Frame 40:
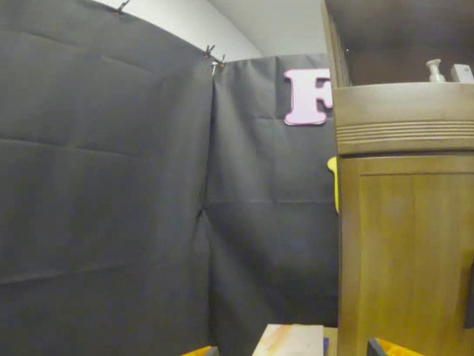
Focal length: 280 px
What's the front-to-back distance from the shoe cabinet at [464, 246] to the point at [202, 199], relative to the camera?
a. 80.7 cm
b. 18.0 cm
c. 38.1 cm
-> a
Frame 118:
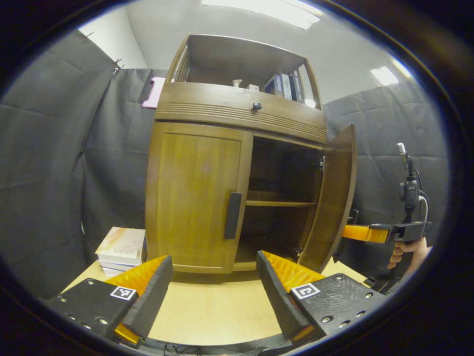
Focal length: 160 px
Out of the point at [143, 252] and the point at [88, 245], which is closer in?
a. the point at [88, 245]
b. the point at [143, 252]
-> b
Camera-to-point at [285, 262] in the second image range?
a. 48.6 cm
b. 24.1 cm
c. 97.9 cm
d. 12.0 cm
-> d
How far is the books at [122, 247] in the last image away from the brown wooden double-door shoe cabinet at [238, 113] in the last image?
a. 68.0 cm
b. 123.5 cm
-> a
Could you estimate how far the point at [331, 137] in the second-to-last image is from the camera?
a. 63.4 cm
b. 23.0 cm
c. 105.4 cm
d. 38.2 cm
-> c
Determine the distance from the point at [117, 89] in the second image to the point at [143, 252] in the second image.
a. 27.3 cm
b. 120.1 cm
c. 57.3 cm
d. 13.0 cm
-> b
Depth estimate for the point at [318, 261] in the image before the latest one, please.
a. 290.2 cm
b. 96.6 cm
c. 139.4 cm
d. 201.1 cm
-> b
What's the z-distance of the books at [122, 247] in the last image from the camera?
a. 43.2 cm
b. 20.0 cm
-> a
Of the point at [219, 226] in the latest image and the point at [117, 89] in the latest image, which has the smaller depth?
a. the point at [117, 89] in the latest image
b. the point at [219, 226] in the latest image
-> b
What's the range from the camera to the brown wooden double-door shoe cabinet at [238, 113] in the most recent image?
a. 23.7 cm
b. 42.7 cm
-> b
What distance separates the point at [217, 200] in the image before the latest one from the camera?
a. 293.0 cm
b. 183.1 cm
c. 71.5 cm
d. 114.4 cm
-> d
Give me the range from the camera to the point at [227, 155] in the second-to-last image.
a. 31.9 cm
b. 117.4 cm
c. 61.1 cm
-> b
